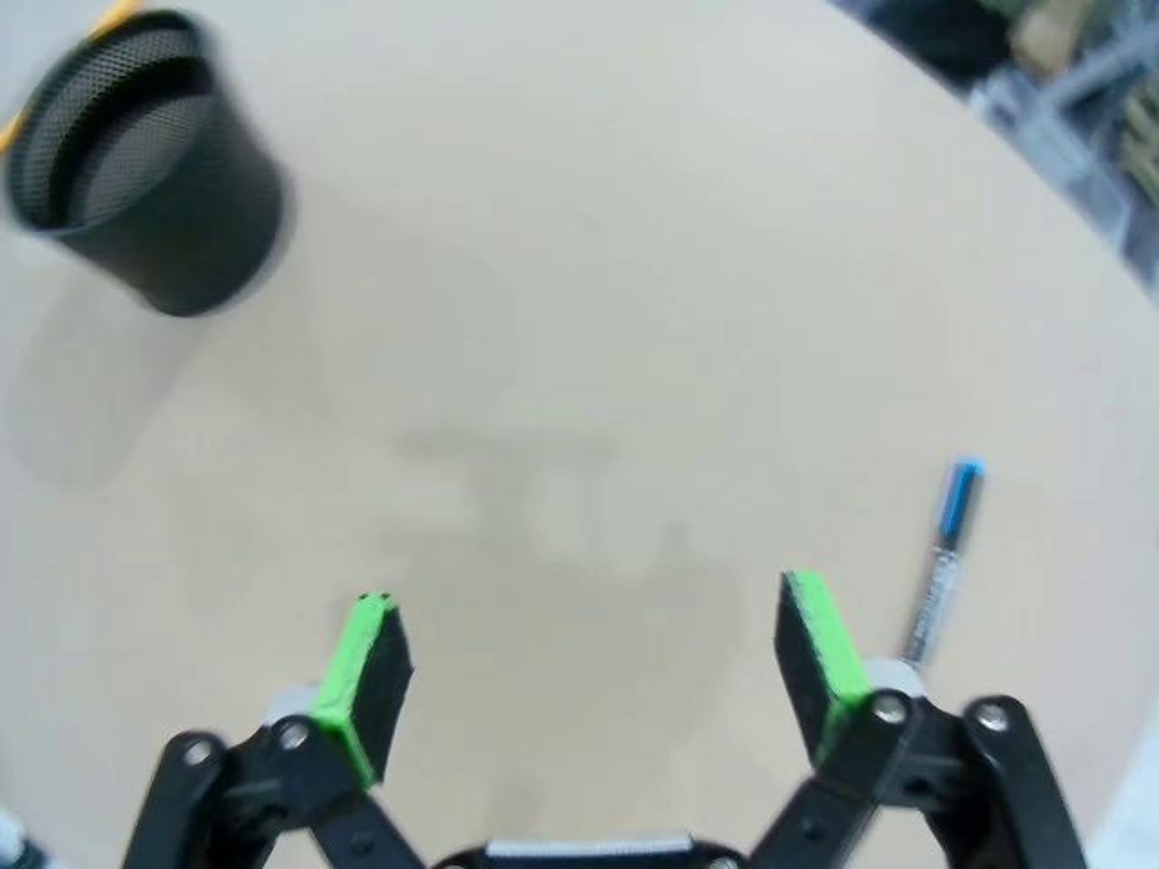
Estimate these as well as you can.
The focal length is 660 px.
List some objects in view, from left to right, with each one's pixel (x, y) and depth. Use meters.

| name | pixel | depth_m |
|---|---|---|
| black mesh pen holder | [131, 154] | 0.199 |
| blue marker | [962, 491] | 0.277 |

